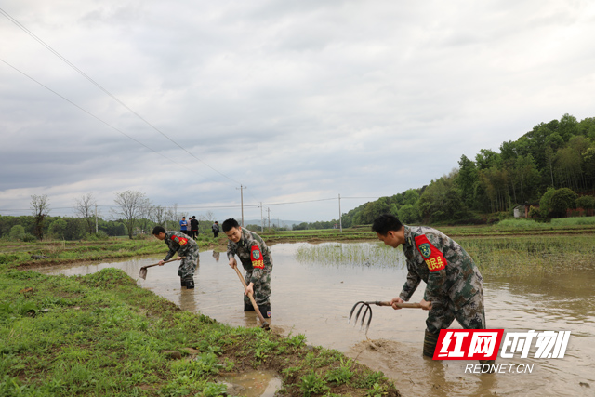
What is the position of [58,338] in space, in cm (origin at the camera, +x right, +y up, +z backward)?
(-288, -169, -433)

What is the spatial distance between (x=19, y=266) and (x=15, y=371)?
591 inches

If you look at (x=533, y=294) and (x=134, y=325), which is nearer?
(x=134, y=325)

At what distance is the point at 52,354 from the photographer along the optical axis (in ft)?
12.8

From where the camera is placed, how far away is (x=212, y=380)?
3.51m

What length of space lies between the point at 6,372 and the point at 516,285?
31.2ft

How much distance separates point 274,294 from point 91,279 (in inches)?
217

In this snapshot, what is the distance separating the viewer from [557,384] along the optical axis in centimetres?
371

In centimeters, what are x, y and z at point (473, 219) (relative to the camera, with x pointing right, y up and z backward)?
(2643, -321, -5400)

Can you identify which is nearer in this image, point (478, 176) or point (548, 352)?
point (548, 352)

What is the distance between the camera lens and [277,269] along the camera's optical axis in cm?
1329

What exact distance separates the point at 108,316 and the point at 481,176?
203ft

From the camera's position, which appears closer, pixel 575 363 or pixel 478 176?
pixel 575 363

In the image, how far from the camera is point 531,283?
29.2ft

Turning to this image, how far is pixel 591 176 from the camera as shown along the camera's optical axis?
4747 centimetres

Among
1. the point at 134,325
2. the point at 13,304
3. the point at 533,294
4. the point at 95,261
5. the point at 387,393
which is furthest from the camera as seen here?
the point at 95,261

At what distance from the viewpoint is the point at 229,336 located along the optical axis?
4699mm

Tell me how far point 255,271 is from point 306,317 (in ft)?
4.55

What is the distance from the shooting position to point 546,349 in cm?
468

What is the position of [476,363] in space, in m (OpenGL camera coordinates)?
(2.12, -1.95, -4.26)

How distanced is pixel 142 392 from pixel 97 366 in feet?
2.51

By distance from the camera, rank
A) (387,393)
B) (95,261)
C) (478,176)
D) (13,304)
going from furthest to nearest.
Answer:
(478,176)
(95,261)
(13,304)
(387,393)

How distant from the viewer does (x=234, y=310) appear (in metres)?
7.07
